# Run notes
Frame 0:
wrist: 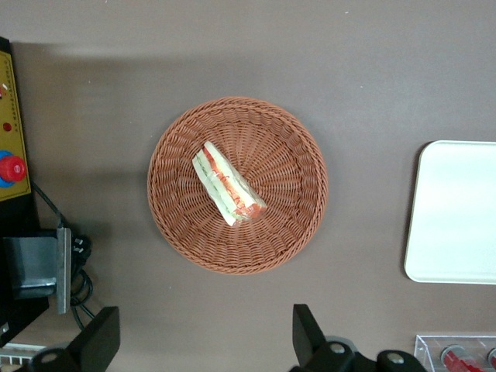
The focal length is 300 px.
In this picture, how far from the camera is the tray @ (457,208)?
Approx. 54.2 centimeters.
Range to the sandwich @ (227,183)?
Approx. 44.2 centimeters.
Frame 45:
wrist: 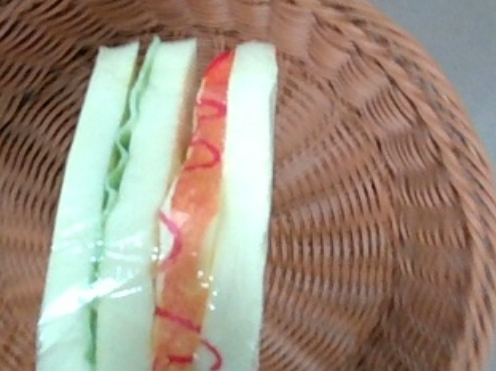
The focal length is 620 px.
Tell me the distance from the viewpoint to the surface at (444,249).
Approx. 28.6 centimeters.
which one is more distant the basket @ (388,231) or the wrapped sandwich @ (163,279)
The basket.
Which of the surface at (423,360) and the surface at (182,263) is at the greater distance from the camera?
The surface at (423,360).
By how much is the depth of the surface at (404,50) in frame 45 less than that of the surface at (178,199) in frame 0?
28.7 centimeters.
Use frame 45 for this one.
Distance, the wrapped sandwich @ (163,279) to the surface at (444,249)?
Approx. 20.0 centimeters.
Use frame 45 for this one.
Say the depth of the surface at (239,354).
Approx. 11.8 centimeters.
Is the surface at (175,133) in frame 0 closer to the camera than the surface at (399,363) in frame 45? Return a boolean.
False
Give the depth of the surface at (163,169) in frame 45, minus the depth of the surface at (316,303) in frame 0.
-46.2 centimeters.
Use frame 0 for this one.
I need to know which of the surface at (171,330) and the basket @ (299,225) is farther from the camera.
The surface at (171,330).
